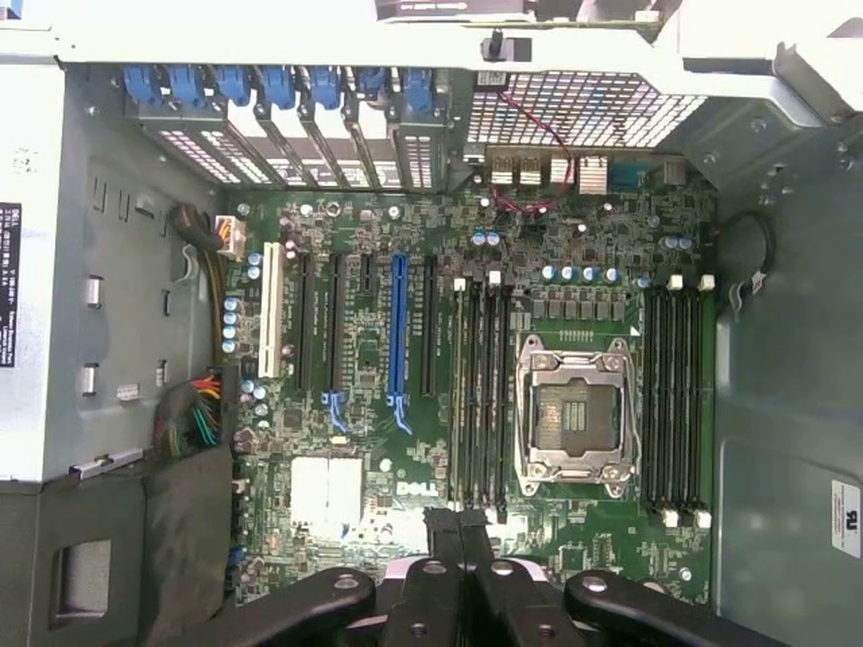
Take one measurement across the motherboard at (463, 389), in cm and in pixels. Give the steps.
Physical span ≈ 30.4 cm
Endpoints: (241, 390), (713, 389)
Span in the image = √((713 - 241)² + (390 - 389)²) = 472 px
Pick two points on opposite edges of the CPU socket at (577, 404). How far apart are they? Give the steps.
Physical span ≈ 8.2 cm
Endpoints: (576, 481), (578, 351)
Span in the image = √((578 - 576)² + (481 - 351)²) = 130 px
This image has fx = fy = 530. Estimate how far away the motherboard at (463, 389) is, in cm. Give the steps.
Depth = focal length × physical span / span in the image = 530 × 30.4 / 472 = 34.1 cm
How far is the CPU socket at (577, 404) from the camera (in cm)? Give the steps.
Depth = focal length × physical span / span in the image = 530 × 8.2 / 130 = 33.4 cm
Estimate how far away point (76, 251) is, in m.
0.22
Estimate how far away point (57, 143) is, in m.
0.21
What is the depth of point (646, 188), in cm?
34.7
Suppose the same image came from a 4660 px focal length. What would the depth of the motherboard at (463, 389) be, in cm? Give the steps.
Depth = focal length × physical span / span in the image = 4660 × 30.4 / 472 = 300.1 cm
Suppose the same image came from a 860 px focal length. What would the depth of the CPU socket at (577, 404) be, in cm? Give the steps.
Depth = focal length × physical span / span in the image = 860 × 8.2 / 130 = 54.2 cm
